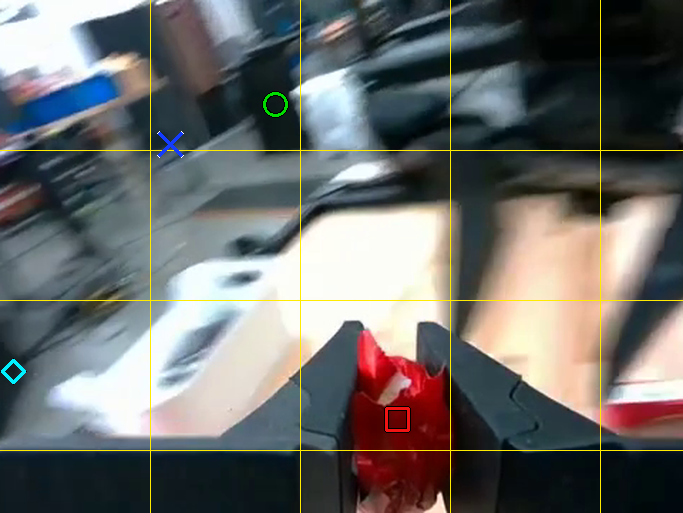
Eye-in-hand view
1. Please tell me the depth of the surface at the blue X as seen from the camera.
445 cm.
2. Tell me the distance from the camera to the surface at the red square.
8 cm.
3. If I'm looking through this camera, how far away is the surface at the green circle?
432 cm.
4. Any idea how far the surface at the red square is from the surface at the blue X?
480 cm.
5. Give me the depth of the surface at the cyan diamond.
230 cm.
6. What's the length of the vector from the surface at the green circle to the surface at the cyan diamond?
301 cm.
